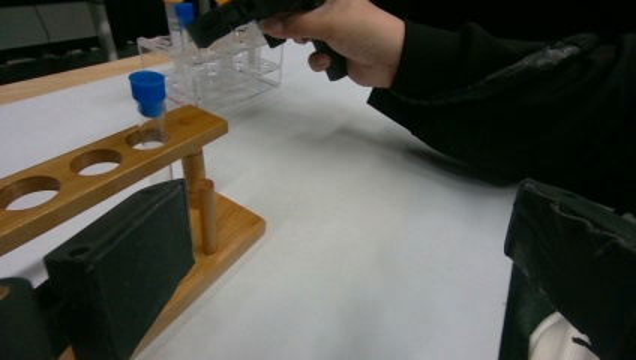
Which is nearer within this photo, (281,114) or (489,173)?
(489,173)

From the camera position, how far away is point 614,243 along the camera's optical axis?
6.0 centimetres

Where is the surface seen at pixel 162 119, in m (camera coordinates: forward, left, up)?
(0.175, 0.084, 0.033)

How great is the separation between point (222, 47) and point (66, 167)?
0.836 feet

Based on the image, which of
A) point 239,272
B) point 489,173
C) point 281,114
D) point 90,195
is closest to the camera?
point 90,195

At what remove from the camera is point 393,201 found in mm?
300

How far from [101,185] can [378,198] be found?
21.8 cm

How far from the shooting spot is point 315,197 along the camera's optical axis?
292 mm

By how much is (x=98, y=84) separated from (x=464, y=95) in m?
0.422

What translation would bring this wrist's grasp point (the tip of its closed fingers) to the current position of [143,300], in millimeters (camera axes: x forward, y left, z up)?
(-44, 47, -18)

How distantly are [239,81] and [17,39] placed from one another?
5.175ft

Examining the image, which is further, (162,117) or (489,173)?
(489,173)

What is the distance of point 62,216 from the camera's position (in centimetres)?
13.9

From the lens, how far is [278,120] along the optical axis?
0.392 metres

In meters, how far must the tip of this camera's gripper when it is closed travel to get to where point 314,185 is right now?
0.192

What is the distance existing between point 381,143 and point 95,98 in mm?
338

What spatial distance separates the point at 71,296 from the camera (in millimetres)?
57

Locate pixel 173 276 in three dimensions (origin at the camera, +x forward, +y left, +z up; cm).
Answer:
(8.0, 3.6, -2.4)

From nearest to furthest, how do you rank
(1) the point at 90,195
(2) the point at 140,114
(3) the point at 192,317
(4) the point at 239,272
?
1. (1) the point at 90,195
2. (2) the point at 140,114
3. (3) the point at 192,317
4. (4) the point at 239,272

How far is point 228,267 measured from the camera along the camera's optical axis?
8.73 inches

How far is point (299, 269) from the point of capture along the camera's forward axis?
22.9 centimetres

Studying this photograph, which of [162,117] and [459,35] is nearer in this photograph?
[162,117]

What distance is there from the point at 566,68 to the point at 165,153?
313 millimetres

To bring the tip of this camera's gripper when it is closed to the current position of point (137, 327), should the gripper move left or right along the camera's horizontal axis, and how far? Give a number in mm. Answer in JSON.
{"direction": "left", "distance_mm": 47}

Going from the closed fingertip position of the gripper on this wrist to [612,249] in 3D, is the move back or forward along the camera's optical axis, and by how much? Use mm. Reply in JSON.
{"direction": "back", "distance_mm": 53}

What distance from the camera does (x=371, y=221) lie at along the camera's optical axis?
0.907ft

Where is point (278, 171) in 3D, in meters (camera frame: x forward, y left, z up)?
(0.313, 0.038, 0.009)
